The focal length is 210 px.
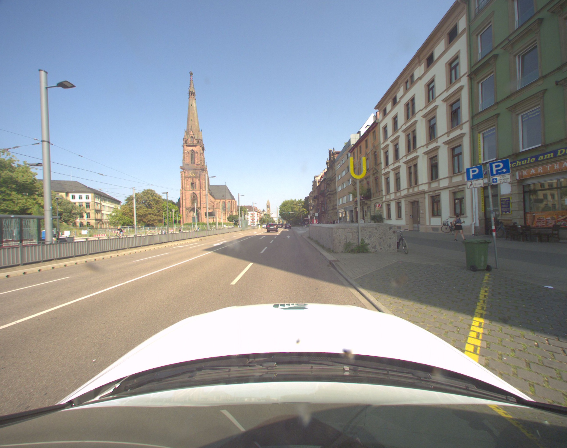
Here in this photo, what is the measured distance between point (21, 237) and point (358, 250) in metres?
26.2

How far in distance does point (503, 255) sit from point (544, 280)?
12.0ft

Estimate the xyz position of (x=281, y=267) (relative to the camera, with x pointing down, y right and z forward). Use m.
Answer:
(1.56, -0.23, 7.55)

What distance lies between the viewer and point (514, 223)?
40.8 ft

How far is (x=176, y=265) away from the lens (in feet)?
27.4

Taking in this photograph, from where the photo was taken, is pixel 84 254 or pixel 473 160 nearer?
pixel 84 254

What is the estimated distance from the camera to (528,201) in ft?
43.0

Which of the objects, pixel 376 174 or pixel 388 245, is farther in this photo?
pixel 376 174

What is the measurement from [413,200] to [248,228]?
1742 inches

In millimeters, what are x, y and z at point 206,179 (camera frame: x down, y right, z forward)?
(-6059, -11402, 30022)

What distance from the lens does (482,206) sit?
47.9 feet

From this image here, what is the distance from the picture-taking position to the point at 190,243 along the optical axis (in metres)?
21.0

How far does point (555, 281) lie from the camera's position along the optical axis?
5.02 metres

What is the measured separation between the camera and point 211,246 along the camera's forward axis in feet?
52.7

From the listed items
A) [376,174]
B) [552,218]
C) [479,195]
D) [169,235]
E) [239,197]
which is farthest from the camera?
[239,197]

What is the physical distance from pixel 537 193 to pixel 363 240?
12.3 metres

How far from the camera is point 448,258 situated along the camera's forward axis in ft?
27.6

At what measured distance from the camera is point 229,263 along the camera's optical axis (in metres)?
8.54

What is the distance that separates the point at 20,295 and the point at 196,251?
8.19m

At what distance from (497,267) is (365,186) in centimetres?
3068

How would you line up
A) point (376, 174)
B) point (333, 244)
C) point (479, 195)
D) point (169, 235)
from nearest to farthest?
point (333, 244) → point (479, 195) → point (169, 235) → point (376, 174)

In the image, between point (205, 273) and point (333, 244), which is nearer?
point (205, 273)

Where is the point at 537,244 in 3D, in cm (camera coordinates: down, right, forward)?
(100, 1187, 1006)
